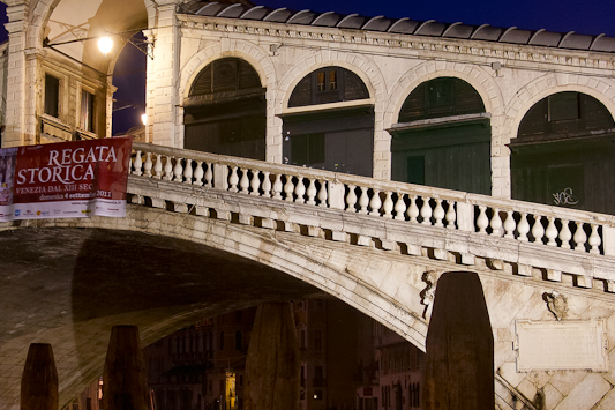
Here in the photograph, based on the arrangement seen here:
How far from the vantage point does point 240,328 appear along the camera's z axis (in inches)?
2361

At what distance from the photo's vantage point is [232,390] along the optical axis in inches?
2335

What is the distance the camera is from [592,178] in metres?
18.7

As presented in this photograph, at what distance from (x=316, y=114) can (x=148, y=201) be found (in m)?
4.23

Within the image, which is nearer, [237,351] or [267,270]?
[267,270]

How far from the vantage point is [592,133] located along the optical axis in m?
18.5

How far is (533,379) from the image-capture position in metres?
15.4

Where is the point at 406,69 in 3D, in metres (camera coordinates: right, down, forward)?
(1.76, -2.43, 19.75)

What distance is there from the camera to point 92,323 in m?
25.7

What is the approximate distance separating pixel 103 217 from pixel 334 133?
4.85 metres

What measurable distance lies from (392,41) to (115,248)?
627cm

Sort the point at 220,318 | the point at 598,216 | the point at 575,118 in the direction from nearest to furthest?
the point at 598,216
the point at 575,118
the point at 220,318

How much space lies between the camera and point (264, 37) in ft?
68.3

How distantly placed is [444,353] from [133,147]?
14130 mm

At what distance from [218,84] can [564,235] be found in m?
8.38

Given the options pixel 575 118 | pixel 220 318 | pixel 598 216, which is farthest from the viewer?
pixel 220 318

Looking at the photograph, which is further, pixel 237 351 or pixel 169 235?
pixel 237 351

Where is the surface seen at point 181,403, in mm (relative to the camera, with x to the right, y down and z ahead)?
(-7569, 11967, 64457)

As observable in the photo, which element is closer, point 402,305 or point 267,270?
point 402,305

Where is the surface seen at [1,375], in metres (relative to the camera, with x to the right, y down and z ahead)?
(-7.90, 4.42, 27.22)

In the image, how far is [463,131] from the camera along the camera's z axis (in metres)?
19.3

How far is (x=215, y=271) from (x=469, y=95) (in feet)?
18.4

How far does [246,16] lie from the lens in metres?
21.1
